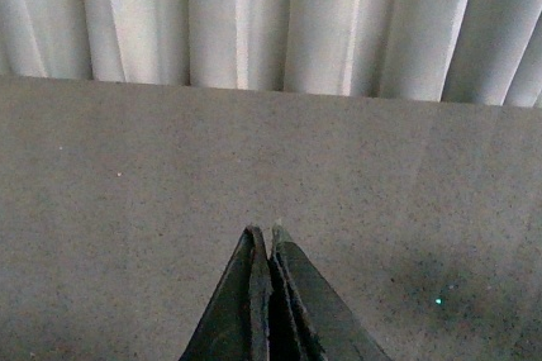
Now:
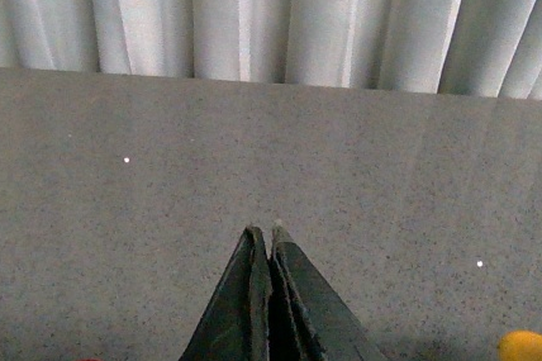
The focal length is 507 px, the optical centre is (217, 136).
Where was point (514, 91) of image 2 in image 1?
[520, 100]
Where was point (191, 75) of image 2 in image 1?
[187, 83]
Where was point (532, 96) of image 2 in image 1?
[538, 105]
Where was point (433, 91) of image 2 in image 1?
[437, 100]
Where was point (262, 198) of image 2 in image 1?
[260, 215]
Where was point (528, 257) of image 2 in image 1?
[540, 279]
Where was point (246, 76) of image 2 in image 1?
[244, 84]
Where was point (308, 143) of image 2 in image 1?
[308, 155]
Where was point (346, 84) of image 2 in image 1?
[347, 92]
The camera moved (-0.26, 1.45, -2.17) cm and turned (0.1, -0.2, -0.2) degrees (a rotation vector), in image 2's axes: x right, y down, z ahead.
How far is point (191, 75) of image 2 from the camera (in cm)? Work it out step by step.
Same point in image 1: (187, 83)
Lens distortion: small
With the camera's turn undone = (187, 83) rotated by (-0.1, 0.2, 0.2) degrees = (189, 84)
Disparity in y = 84 - 75 = 9 px, too small to triangulate
Estimated depth ≈ 75.4 cm
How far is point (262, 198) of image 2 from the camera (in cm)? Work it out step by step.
Same point in image 1: (260, 215)
Lens distortion: small
With the camera's turn undone = (260, 215) rotated by (-0.1, 0.2, 0.2) degrees = (262, 216)
Disparity in y = 216 - 198 = 18 px
Pixels from centre = 216 - 136 = 80 px
Depth = (focal length · move down - pixels from centre · move ahead) / disparity = (507 · 1.45 - 80 · (-2.17)) / 18 = (735.15 - (-173.6)) / 18 = 908.75 / 18 = 50.5 cm
